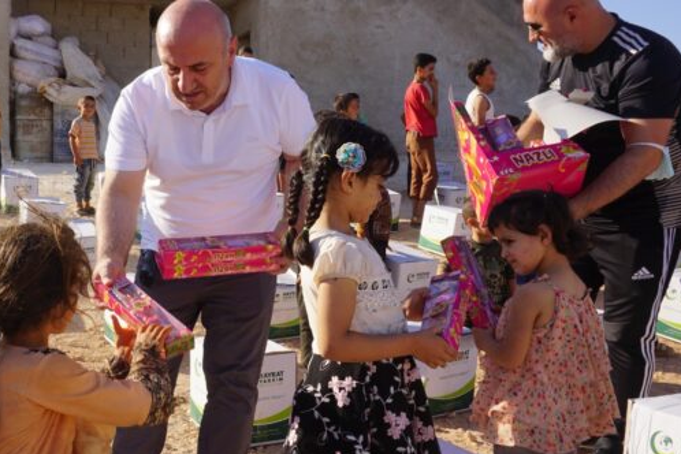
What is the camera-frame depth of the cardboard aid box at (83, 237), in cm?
688.3
